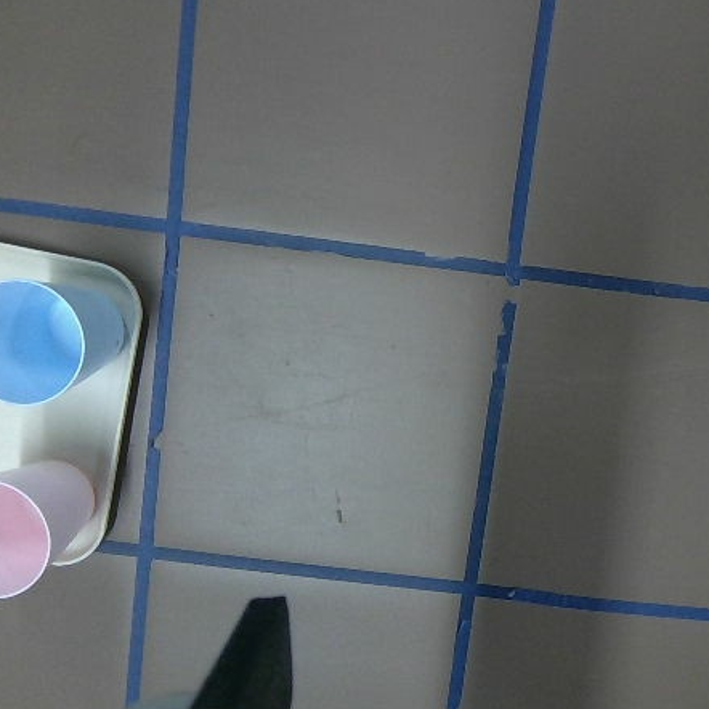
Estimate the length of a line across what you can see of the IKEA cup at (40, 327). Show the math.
Actual span ~ 7.8 cm
Opposite edges: (40, 283), (40, 401)
Span in the image = 401 - 283 = 118 px
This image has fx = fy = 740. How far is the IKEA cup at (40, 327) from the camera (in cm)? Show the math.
Distance from the camera = focal length * actual span / span in the image = 740 * 7.8 / 118 = 48.9 cm
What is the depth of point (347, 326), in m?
0.528
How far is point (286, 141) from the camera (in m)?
0.511
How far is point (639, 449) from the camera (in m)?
0.545
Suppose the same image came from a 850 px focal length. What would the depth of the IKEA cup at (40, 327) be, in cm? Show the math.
Distance from the camera = focal length * actual span / span in the image = 850 * 7.8 / 118 = 56.2 cm
